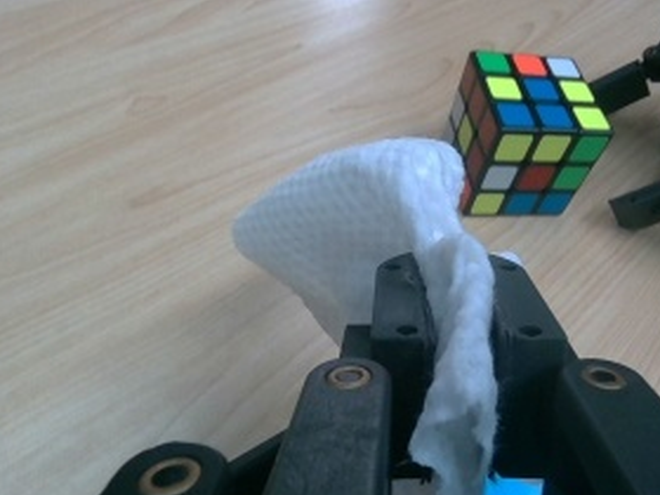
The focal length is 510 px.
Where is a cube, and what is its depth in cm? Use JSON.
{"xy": [529, 133], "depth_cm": 21.9}
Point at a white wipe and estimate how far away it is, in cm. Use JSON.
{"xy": [361, 208], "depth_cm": 12.1}
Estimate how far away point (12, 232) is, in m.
0.21
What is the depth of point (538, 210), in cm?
26.5
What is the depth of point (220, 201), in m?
0.24
